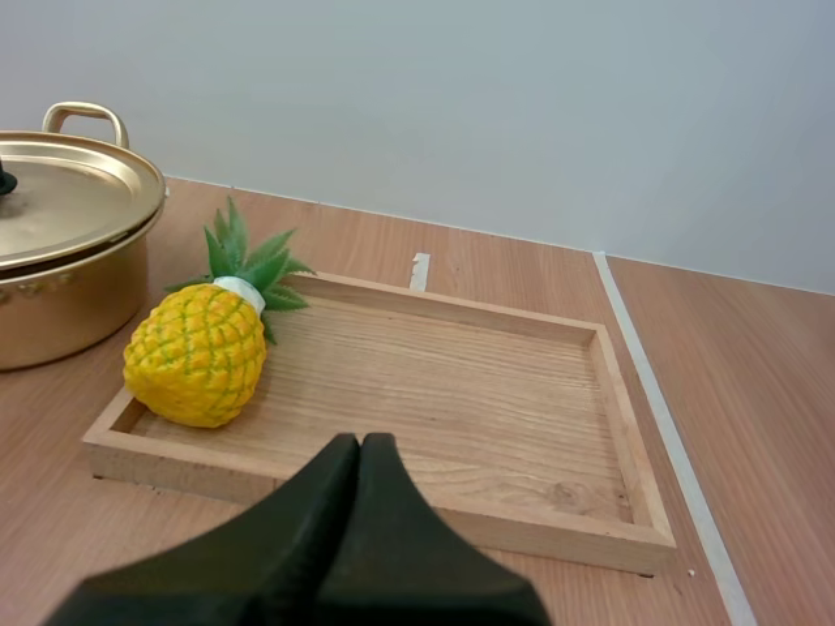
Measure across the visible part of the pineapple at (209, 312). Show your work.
Real span ≈ 5.3 cm
Edge pixels: (170, 289), (265, 346)
Span in pixels = √((265 − 170)² + (346 − 289)²) = 111 px
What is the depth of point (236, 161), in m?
0.455
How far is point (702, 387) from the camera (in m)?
0.346
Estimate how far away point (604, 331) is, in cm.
33.7
